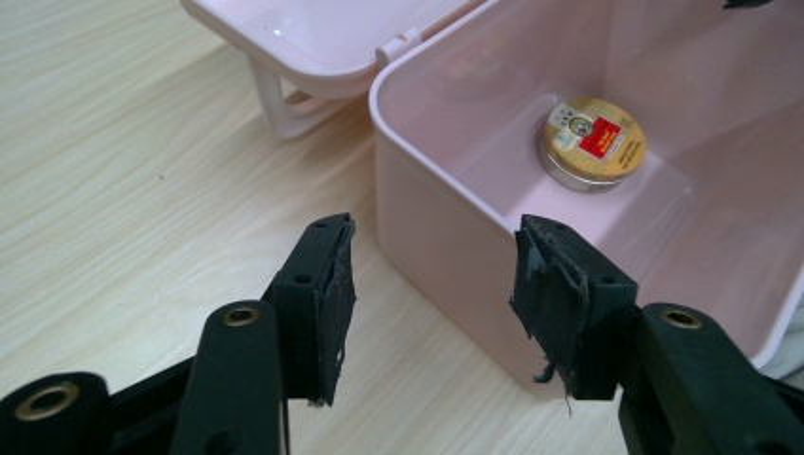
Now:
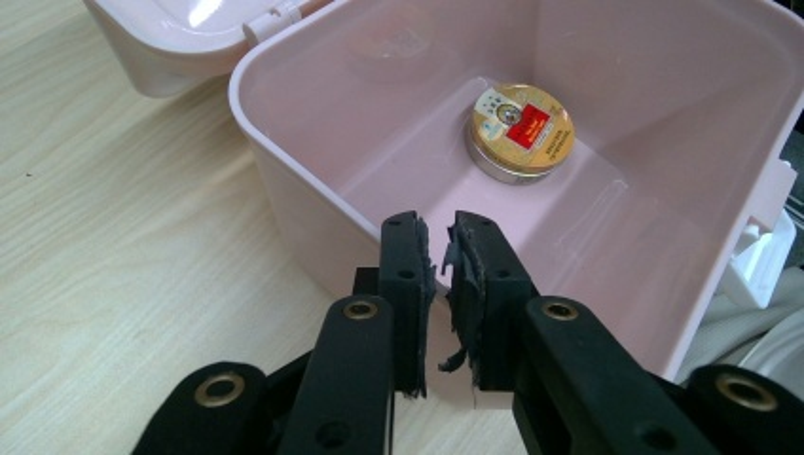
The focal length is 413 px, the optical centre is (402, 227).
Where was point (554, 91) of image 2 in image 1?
[624, 105]
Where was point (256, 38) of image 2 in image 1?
[387, 59]
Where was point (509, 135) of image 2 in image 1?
[582, 146]
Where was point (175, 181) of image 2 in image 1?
[280, 183]
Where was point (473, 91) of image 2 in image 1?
[543, 107]
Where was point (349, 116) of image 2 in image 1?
[443, 125]
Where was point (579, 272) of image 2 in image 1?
[652, 275]
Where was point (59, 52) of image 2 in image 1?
[183, 75]
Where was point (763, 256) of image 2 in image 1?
out of view
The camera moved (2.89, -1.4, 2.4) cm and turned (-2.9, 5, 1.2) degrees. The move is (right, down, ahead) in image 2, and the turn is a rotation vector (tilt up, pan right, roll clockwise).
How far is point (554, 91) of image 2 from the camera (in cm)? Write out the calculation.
Match in image 1: (624, 105)
Lens distortion: small
With the camera's turn undone = (624, 105) rotated by (2.9, -5, -1.2) degrees = (580, 83)
Parallax in x = 580 - 554 = 26 px
Pixels from centre = 580 - 402 = 178 px
Depth = (focal length · move right - pixels from centre · move ahead) / parallax = (413 · 2.89 - 178 · 2.4) / 26 = (1193.57 - 427.2) / 26 = 766.37 / 26 = 29.5 cm
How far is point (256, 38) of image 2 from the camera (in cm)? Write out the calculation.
Match in image 1: (387, 59)
Lens distortion: small
With the camera's turn undone = (387, 59) rotated by (2.9, -5, -1.2) degrees = (346, 33)
Parallax in x = 346 - 256 = 90 px
Pixels from centre = 346 - 402 = -56 px
Depth = (focal length · move right - pixels from centre · move ahead) / parallax = (413 · 2.89 - (-56) · 2.4) / 90 = (1193.57 - (-134.4)) / 90 = 1327.97 / 90 = 14.8 cm
